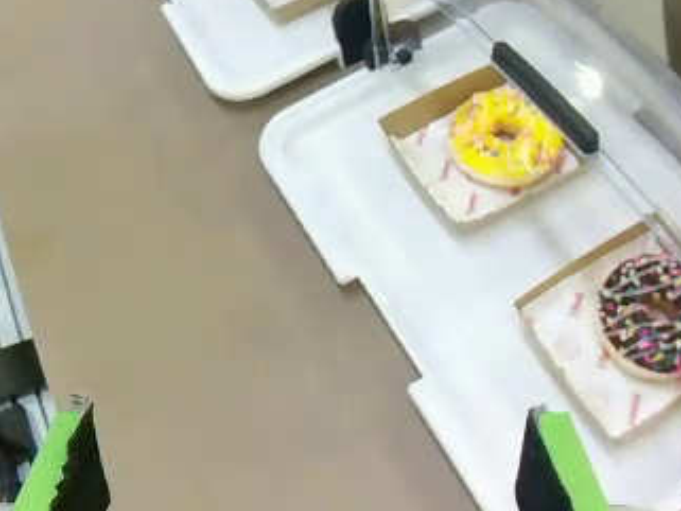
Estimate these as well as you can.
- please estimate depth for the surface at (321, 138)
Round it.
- Approx. 68 centimeters
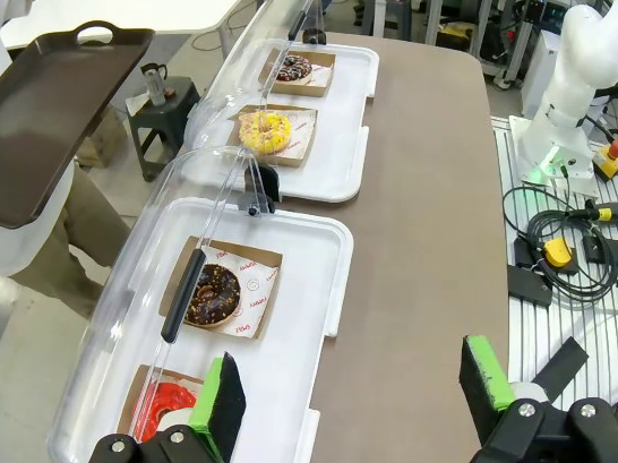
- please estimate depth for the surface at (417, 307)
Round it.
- Approx. 56 centimeters
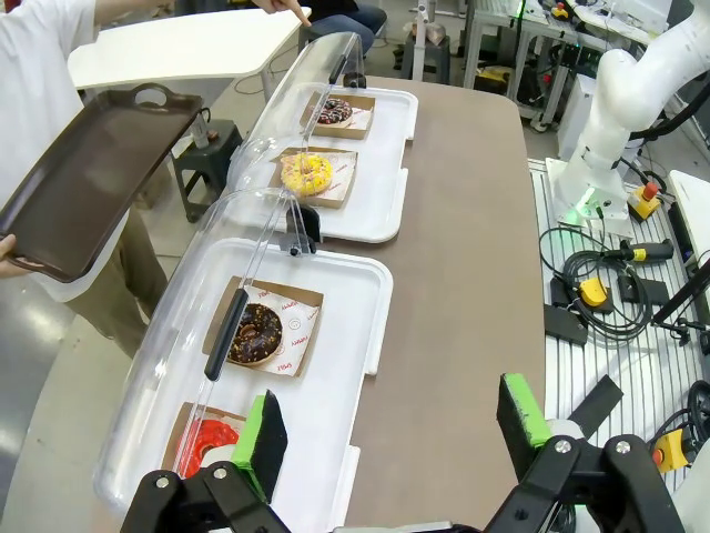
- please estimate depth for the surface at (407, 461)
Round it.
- Approx. 47 centimeters
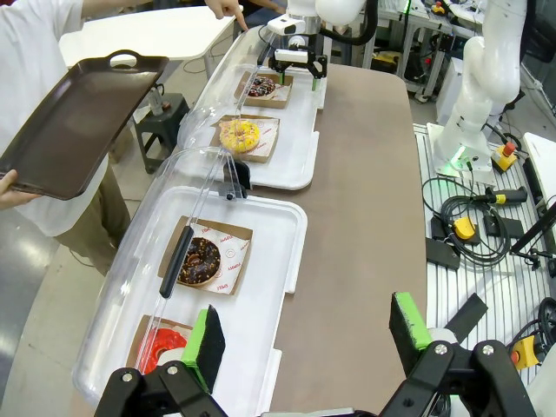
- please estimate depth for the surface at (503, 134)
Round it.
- Approx. 208 centimeters
